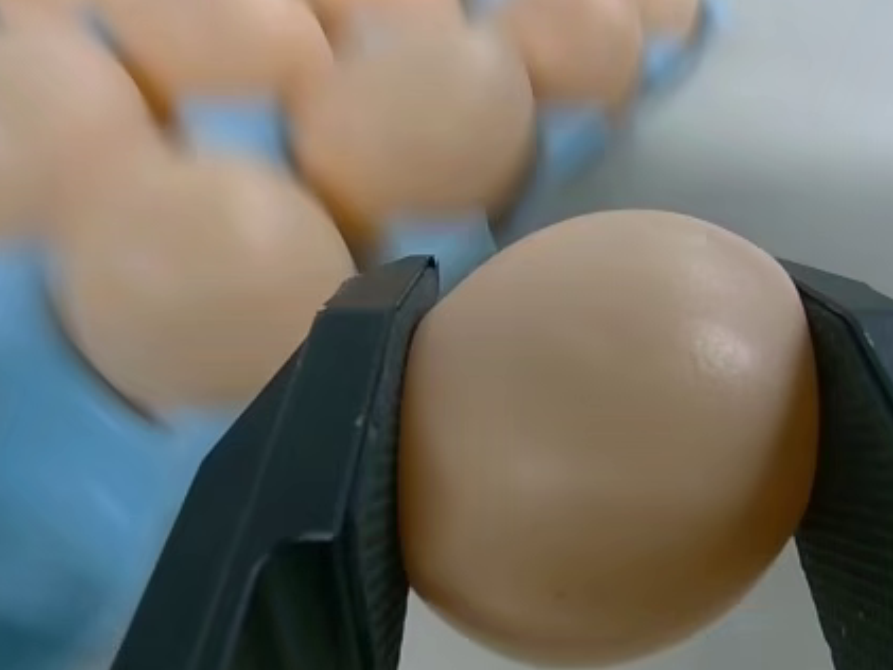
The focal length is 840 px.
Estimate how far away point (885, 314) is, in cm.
7.7
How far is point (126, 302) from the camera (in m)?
0.113
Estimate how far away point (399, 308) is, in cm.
8.0
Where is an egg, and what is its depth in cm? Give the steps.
Pixel: (609, 410)
Opposite edges: (401, 439), (815, 439)
Size in pixels = 815 - 401 = 414 px
Real size ≈ 3.9 cm
Depth = focal length · real size / size in pixels = 840 · 3.9 / 414 = 7.9 cm
